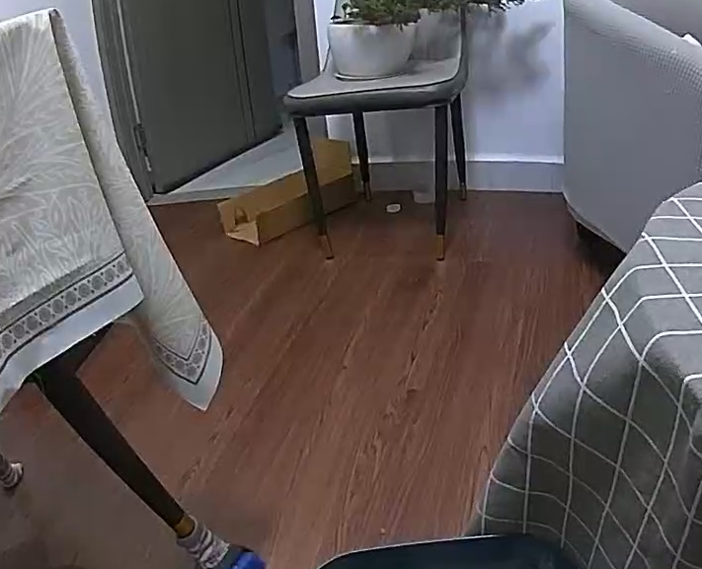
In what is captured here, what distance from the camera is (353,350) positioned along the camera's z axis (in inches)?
46.80

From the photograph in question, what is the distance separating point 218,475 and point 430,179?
3.952ft

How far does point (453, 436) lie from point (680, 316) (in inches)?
28.36

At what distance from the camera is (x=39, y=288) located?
0.465m

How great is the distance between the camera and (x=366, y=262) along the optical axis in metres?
1.506

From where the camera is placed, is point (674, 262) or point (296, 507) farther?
point (296, 507)

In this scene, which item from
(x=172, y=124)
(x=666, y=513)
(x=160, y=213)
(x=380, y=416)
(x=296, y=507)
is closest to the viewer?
(x=666, y=513)

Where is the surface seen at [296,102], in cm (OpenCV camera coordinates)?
(-14.2, -42.9, 139.1)

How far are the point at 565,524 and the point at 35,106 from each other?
52.8 cm

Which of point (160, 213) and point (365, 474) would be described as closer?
point (365, 474)

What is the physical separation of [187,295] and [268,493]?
426 mm

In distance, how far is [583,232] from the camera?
1493 mm

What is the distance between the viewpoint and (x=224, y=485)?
0.929 meters

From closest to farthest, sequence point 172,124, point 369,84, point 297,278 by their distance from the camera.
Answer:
point 369,84, point 297,278, point 172,124

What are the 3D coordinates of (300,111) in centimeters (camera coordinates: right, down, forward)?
(-13.2, -40.9, 140.5)

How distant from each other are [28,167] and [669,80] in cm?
93.4

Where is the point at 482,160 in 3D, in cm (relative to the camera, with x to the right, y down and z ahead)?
(38.4, -38.4, 179.5)

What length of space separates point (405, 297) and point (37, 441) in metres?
0.864

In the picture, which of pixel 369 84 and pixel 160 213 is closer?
pixel 369 84

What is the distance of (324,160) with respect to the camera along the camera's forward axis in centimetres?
187.4

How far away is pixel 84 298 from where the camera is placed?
0.498 metres

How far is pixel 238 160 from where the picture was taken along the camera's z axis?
8.488 ft

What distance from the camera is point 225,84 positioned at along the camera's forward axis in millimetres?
2582
